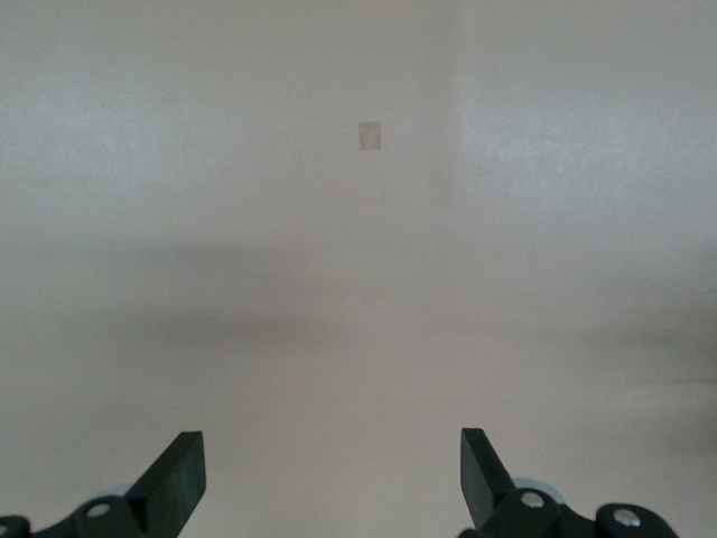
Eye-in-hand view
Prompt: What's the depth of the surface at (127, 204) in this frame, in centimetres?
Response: 50.1

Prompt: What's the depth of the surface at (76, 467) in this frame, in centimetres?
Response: 56.4

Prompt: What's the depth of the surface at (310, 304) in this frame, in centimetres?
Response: 51.7

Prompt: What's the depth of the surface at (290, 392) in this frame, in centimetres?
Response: 53.7

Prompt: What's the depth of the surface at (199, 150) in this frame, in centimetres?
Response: 48.8

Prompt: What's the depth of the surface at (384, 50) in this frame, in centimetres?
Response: 46.4

